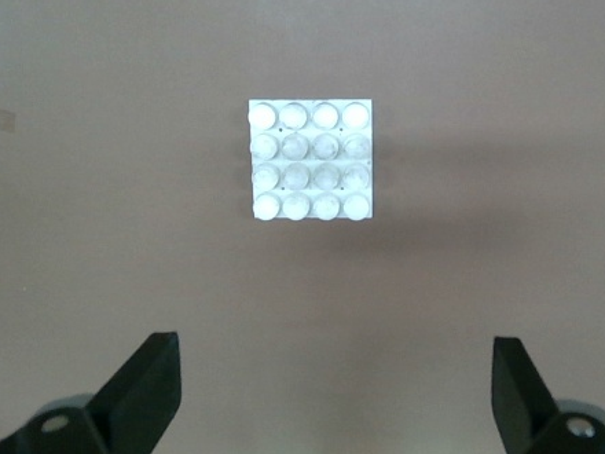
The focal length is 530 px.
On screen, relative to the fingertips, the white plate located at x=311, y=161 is higher.
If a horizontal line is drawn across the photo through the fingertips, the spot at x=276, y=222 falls above it.
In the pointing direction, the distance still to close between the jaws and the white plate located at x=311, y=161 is 39.6 cm.
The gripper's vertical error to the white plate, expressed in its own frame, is 0.6 cm up.
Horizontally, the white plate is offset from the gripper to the left.
